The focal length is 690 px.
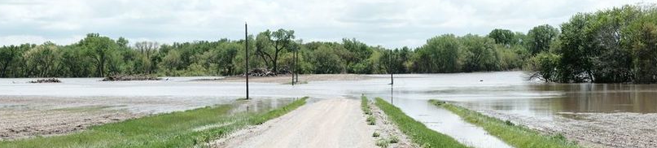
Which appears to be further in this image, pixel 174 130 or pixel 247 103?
pixel 247 103

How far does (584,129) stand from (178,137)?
16.3 m

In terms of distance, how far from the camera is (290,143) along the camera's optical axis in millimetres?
22250

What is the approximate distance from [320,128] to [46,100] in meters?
41.3

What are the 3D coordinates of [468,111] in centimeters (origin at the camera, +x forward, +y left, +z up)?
(4161, -858, -227)

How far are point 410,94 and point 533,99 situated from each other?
62.0 ft

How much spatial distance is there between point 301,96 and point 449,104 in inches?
960

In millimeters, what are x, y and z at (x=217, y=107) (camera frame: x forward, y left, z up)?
(50648, 7966, -2447)

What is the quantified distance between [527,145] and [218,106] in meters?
34.4

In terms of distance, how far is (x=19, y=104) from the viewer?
55.8 m

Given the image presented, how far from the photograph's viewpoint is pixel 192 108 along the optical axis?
5026 cm

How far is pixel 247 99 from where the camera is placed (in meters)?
65.3

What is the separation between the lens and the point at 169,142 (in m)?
22.6

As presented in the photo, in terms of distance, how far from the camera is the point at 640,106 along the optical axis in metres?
42.2

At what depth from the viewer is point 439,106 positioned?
49.6 m

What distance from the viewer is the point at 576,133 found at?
26.4m

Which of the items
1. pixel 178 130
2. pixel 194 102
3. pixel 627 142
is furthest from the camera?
pixel 194 102

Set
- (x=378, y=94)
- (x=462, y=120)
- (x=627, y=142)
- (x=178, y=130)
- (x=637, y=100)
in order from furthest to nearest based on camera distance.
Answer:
1. (x=378, y=94)
2. (x=637, y=100)
3. (x=462, y=120)
4. (x=178, y=130)
5. (x=627, y=142)

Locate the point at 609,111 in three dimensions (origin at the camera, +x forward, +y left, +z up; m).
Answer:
(38.67, -16.26, -2.19)

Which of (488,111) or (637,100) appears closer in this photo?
(488,111)

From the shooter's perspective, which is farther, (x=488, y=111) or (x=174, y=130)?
(x=488, y=111)

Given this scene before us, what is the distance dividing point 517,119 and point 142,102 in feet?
117

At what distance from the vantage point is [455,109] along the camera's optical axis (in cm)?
4381
